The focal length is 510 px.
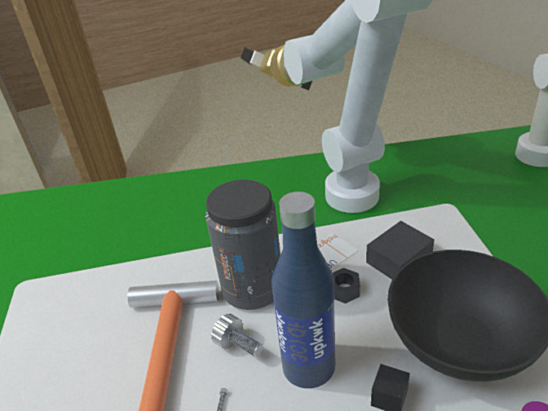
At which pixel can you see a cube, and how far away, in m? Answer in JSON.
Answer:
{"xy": [390, 388], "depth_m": 0.503}

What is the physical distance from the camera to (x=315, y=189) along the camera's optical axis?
2.748 feet

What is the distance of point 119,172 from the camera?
2524 mm

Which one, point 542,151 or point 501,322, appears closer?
point 501,322

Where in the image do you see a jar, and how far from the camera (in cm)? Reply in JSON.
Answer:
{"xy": [244, 241], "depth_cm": 56.8}

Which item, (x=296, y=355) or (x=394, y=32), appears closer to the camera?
(x=296, y=355)

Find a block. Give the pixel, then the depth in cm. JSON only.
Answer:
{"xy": [397, 248], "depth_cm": 66.0}

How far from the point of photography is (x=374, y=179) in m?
0.785

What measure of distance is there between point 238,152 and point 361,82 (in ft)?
7.045

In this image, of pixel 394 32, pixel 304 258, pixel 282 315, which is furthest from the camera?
pixel 394 32

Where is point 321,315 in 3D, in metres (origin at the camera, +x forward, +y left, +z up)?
(0.482, -0.046, -0.104)

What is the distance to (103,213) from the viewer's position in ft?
2.740

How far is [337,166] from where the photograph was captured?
0.741 metres

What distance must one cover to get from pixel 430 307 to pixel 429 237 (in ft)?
0.338

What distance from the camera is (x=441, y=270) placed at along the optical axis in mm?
618

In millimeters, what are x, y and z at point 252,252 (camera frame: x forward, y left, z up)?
(579, 24, -53)

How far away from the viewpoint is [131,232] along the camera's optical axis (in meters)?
0.789

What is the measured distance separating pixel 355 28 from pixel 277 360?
401 mm

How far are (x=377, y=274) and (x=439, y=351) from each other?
0.140 metres

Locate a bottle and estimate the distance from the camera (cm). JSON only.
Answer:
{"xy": [303, 297], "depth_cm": 46.2}

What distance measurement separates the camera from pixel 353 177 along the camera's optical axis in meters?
0.756
